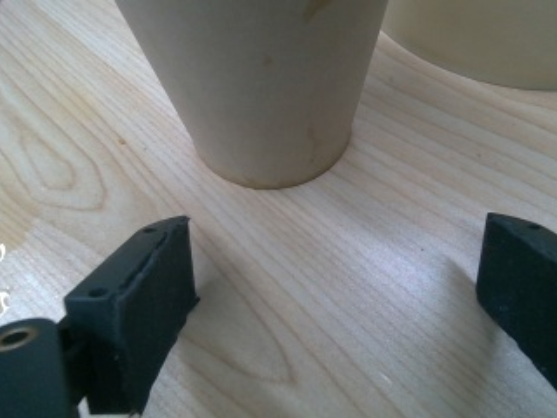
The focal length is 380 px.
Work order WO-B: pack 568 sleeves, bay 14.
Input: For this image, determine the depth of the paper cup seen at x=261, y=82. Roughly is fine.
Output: 8 centimetres.
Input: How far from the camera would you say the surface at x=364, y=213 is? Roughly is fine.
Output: 11 centimetres.
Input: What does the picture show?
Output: Two tan, cup-like objects stand on a light wood-grain surface, with dark gripper fingers at the lower left and right edges.
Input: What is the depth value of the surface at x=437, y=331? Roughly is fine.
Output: 9 centimetres.
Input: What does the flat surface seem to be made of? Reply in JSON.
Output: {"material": "wood or wood-look laminate"}
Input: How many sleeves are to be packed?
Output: The work order calls for 568 sleeves.
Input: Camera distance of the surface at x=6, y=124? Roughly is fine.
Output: 14 centimetres.
